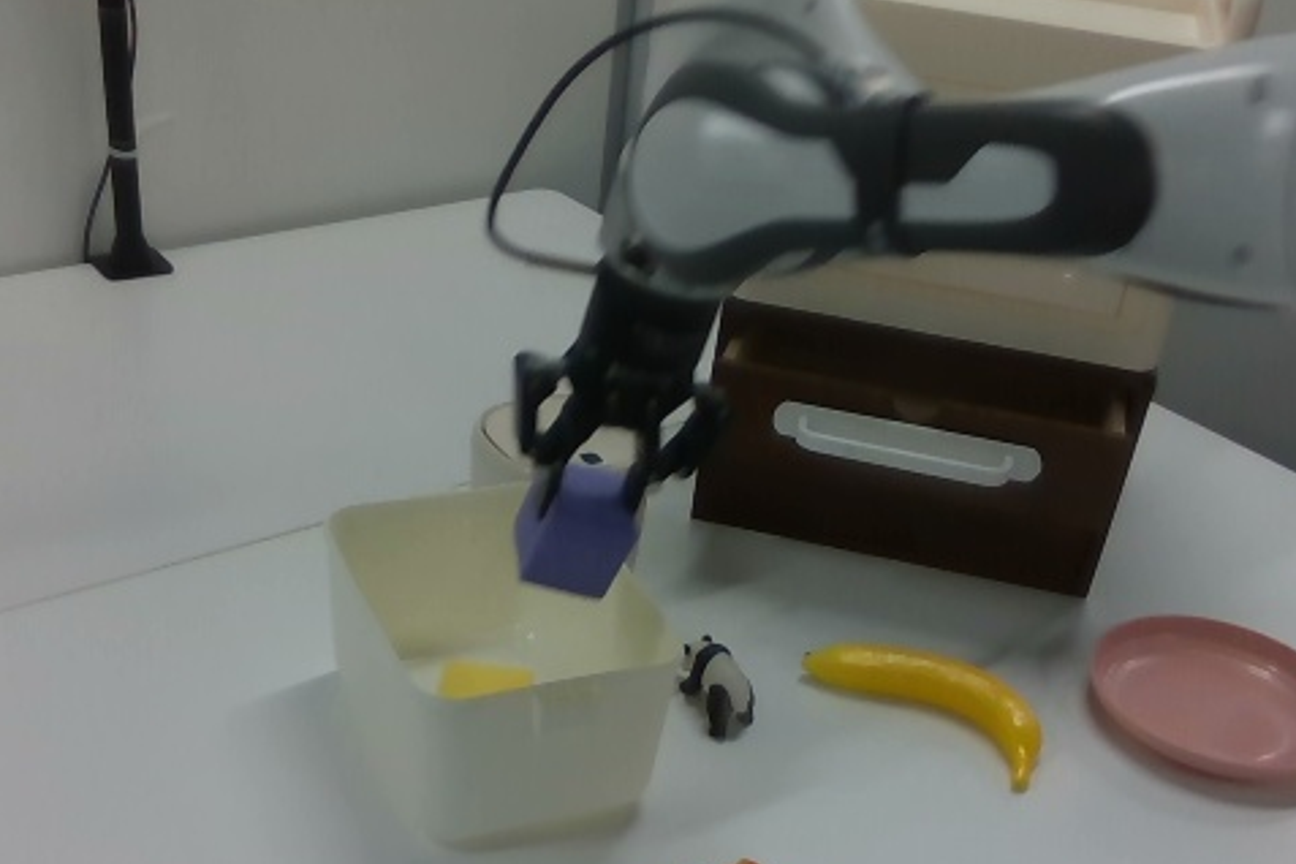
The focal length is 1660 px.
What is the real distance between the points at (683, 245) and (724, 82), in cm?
7.6
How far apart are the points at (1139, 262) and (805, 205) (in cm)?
14.6
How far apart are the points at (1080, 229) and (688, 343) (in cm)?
31.6
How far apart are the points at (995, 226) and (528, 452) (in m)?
0.382
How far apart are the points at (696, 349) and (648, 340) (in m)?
0.035
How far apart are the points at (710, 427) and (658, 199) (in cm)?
26.1
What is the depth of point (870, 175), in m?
0.714
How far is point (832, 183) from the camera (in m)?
0.726
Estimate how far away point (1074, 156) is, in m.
0.663
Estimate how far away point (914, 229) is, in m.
0.711
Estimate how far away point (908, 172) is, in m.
0.704
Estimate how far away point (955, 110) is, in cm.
70.1
